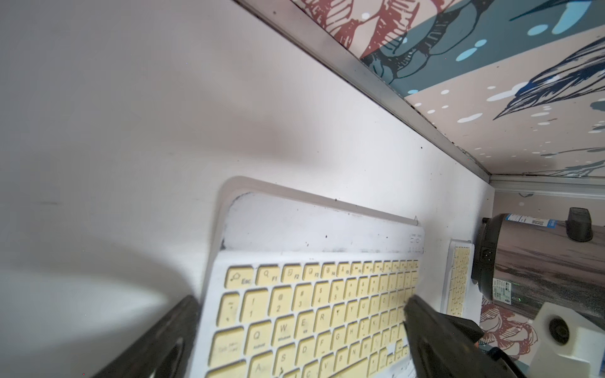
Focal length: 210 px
the yellow keyboard at x=309, y=320 up/down offset (gripper frame) (cm): down 4.8
gripper approach distance the yellow keyboard at x=309, y=320 (cm): 2.4
